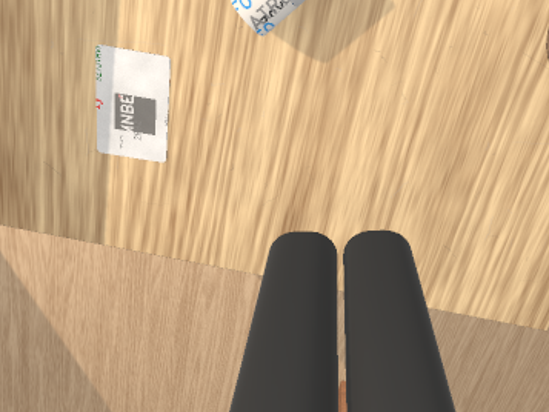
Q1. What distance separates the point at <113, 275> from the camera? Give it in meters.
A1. 1.61

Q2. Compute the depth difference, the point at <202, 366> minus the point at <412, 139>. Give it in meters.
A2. 1.40

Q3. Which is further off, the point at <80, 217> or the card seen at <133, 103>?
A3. point at <80, 217>

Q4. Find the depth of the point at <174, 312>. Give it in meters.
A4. 1.65

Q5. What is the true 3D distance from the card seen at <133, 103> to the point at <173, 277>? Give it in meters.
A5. 1.27

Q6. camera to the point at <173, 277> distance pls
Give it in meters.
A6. 1.59

